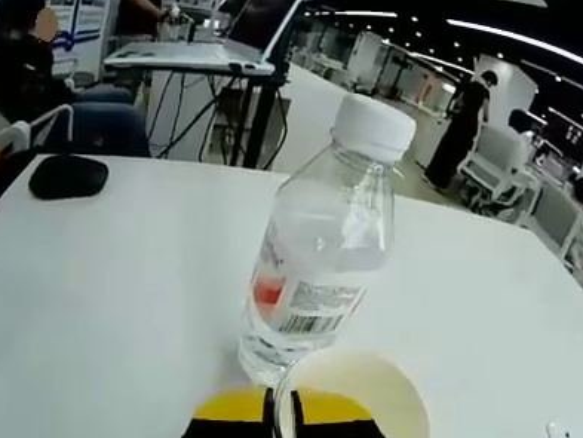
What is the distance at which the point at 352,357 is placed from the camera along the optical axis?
0.418 feet

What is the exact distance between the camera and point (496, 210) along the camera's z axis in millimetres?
2508

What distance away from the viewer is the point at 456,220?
566mm

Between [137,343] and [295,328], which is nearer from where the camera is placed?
[295,328]

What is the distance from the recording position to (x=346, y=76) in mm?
5461

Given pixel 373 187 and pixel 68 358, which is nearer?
pixel 373 187

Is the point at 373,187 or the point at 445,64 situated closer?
the point at 373,187

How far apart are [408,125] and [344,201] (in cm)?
4.2

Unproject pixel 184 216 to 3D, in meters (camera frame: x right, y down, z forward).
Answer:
(-0.113, -0.005, 0.321)

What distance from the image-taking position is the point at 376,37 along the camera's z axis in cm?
500.3

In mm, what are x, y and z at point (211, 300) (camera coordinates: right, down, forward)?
(-63, 64, 236)

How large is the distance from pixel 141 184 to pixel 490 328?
458 mm

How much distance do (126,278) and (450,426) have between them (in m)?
0.291

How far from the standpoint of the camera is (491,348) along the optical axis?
0.279 m

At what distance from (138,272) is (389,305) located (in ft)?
0.778

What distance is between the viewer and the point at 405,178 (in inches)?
132.14

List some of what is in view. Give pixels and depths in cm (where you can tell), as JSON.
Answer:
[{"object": "black computer mouse", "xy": [68, 175], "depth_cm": 28.4}, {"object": "water bottle", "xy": [322, 266]}, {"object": "paper cup", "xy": [365, 398]}]

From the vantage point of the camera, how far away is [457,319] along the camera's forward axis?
1.001 ft
